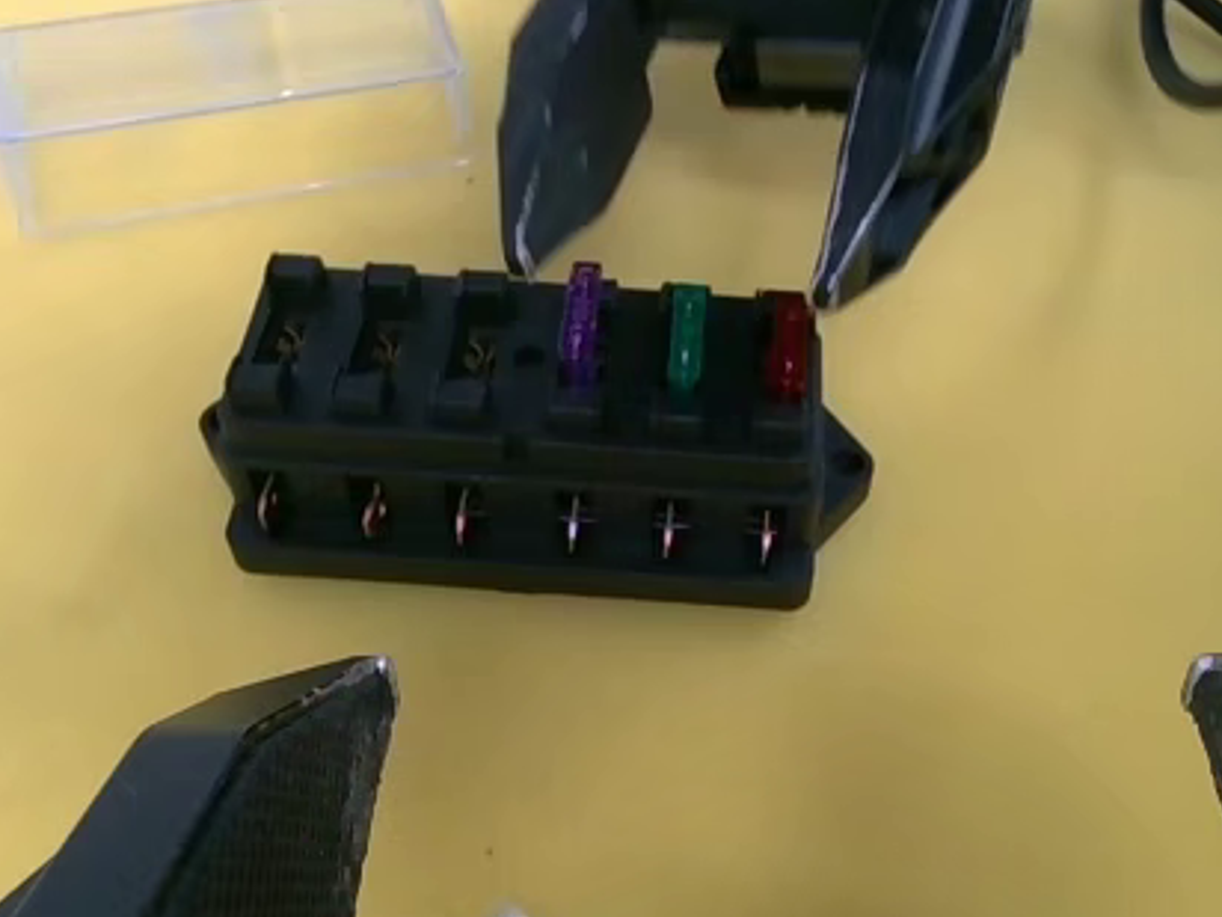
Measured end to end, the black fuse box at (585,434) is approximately 4.1 inches.
